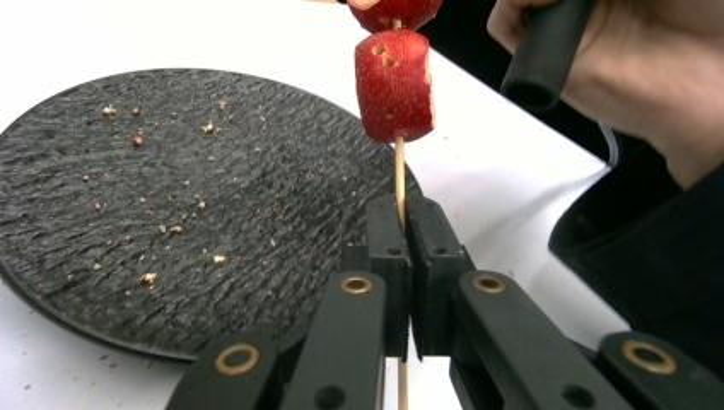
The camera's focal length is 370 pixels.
Which has more distance from the camera: point (x=127, y=207) or point (x=538, y=166)?
=> point (x=538, y=166)
Tell me the distance between point (x=519, y=147) and point (x=127, y=207). I need it in inches. Just the number.
=> 14.0
What depth would a depth sensor at the camera report for point (x=593, y=108) (inches)? Just the number.
=> 6.1
is point (x=176, y=262) closer than 9 inches to the camera
(Y/N)
=> Y
Which sits in front relative to the camera, point (x=583, y=240) or point (x=115, y=310)?
=> point (x=115, y=310)
Point (x=176, y=262) to point (x=115, y=310), how far (inches)? Just the number.
=> 1.3
Please give distance of point (x=583, y=240) from point (x=538, y=166). I need it in inches. Just the number.
=> 8.2
